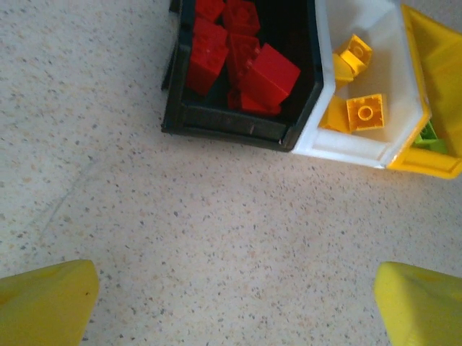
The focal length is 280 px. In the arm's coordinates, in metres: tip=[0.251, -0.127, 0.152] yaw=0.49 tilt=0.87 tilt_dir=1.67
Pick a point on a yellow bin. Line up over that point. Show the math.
Yellow bin: pixel (435, 45)
Spot straight below the gripper: (159, 268)
Gap right in the picture ≈ 0.315 m
Gap up in the picture ≈ 0.275 m
Picture right, in the arm's axes = (cos(yaw), sin(yaw)) = (cos(0.49), sin(0.49)) = (0.882, 0.471)
Picture up, in the arm's axes = (-sin(yaw), cos(yaw)) = (-0.471, 0.882)
Move = gap right × picture right + gap up × picture up = 0.315 × (0.882, 0.471) + 0.275 × (-0.471, 0.882) = (0.148, 0.391) m
New position = tip + move = (0.251, -0.127) + (0.148, 0.391) = (0.399, 0.264) m
Length of the move = √(0.148² + 0.391²) = 0.418 m
Lined up before moving (within 0.02 m)? 0.418 ≥ 0.02, so no
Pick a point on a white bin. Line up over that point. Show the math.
White bin: pixel (374, 19)
Spot straight below the gripper: (159, 268)
Gap right in the picture ≈ 0.208 m
Gap up in the picture ≈ 0.273 m
Picture right, in the arm's axes = (cos(yaw), sin(yaw)) = (cos(0.49), sin(0.49)) = (0.882, 0.471)
Picture up, in the arm's axes = (-sin(yaw), cos(yaw)) = (-0.471, 0.882)
Move = gap right × picture right + gap up × picture up = 0.208 × (0.882, 0.471) + 0.273 × (-0.471, 0.882) = (0.055, 0.339) m
New position = tip + move = (0.251, -0.127) + (0.055, 0.339) = (0.306, 0.212) m
Length of the move = √(0.055² + 0.339²) = 0.343 m
Lined up before moving (within 0.02 m)? 0.343 ≥ 0.02, so no
